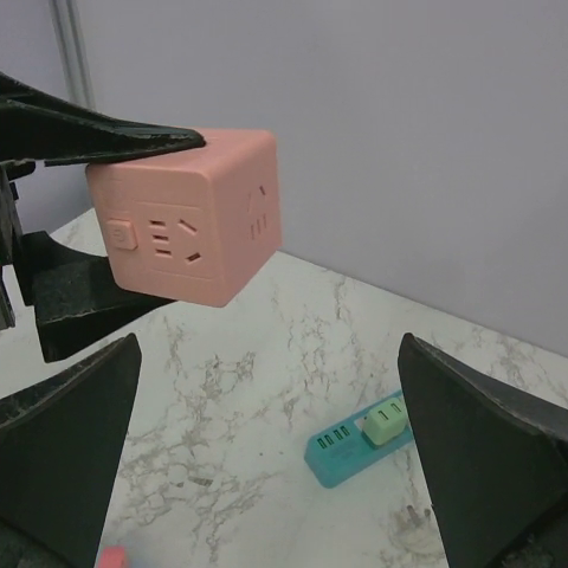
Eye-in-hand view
Along the direction of approach, how far does the pale green adapter lie ahead of the tips?
A) 24.2 cm B) 101.3 cm C) 49.5 cm D) 11.8 cm
D) 11.8 cm
Along the direction of approach, how far does the teal power strip lie ahead of the tips?
A) 11.1 cm B) 7.8 cm
A) 11.1 cm
Is the pale green adapter left or right of the gripper, and by how much?
A) right: 11.6 cm B) left: 11.6 cm
A) right: 11.6 cm
left or right for the teal power strip
A) left B) right
B) right
